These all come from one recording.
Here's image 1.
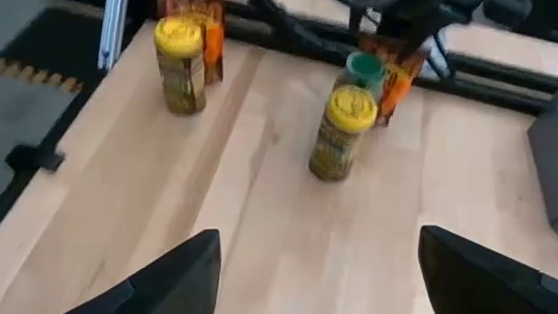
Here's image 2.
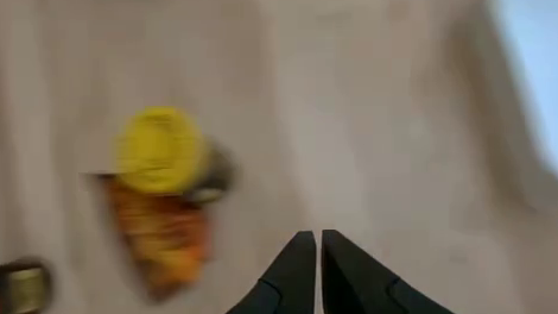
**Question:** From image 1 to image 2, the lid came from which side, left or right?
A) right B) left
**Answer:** A

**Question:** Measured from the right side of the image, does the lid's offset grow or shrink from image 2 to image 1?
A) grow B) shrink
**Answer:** B

